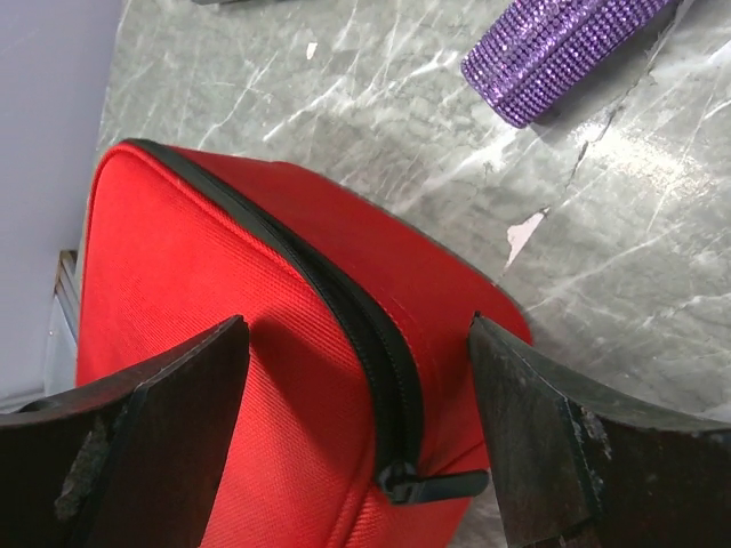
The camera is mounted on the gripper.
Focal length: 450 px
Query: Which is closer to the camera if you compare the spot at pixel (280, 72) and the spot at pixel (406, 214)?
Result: The spot at pixel (406, 214).
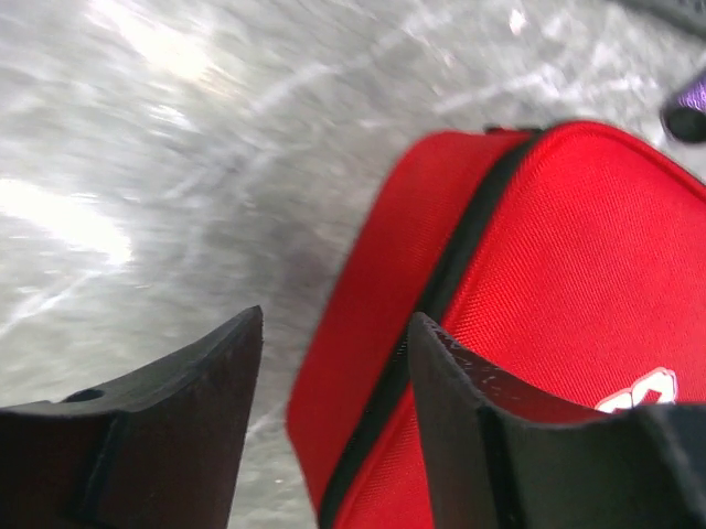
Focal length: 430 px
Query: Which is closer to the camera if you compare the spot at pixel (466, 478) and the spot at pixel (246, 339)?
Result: The spot at pixel (466, 478).
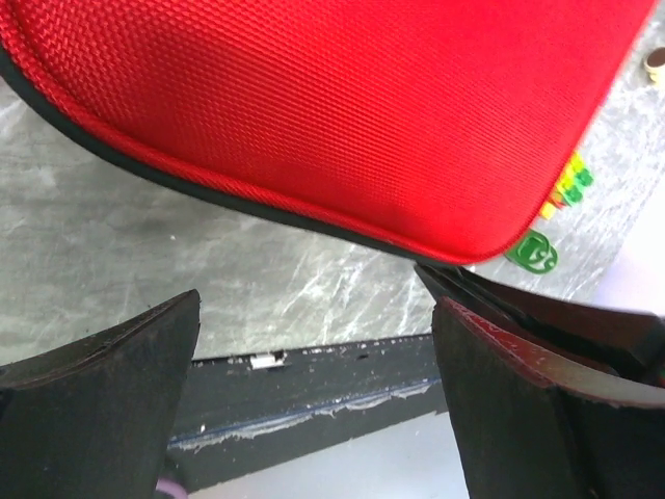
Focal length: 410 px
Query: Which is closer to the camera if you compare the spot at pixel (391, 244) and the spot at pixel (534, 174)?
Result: The spot at pixel (391, 244).
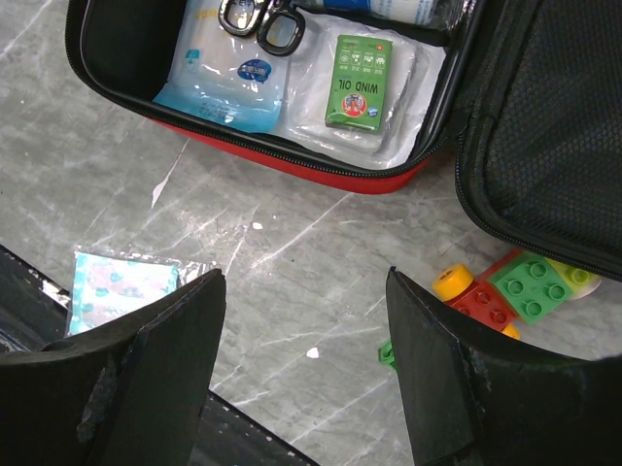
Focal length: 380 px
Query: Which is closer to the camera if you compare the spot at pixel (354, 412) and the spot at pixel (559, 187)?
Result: The spot at pixel (559, 187).
